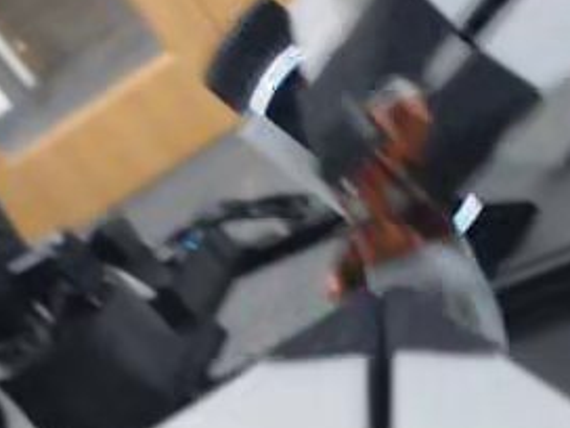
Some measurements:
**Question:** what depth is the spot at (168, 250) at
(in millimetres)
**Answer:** 972 mm

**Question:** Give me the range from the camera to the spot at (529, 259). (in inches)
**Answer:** 28.3 in

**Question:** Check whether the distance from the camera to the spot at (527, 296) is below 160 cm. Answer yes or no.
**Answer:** yes

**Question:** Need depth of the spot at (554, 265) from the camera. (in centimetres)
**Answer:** 67.7 cm

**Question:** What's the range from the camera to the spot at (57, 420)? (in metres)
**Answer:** 0.848 m

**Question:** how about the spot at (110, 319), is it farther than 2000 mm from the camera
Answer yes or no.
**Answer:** no

